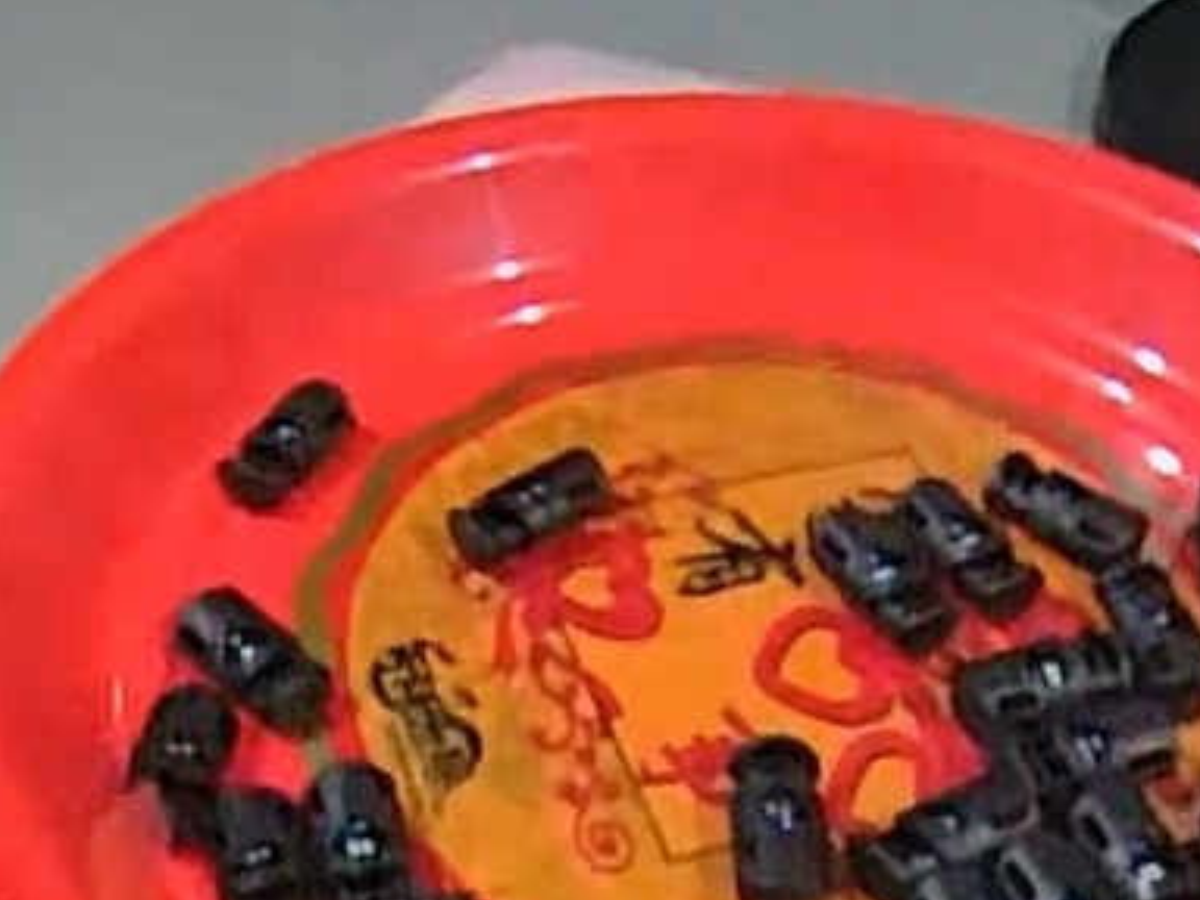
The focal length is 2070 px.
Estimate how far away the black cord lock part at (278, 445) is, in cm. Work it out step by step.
Endpoints: (231, 502), (344, 390)
Physical span ≈ 2.7 cm
Span in the image = √((344 − 231)² + (502 − 390)²) = 159 px
Depth = focal length × physical span / span in the image = 2070 × 2.7 / 159 = 35.2 cm
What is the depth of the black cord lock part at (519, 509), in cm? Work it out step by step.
Endpoints: (454, 551), (606, 469)
Physical span ≈ 2.9 cm
Span in the image = √((606 − 454)² + (551 − 469)²) = 173 px
Depth = focal length × physical span / span in the image = 2070 × 2.9 / 173 = 34.7 cm
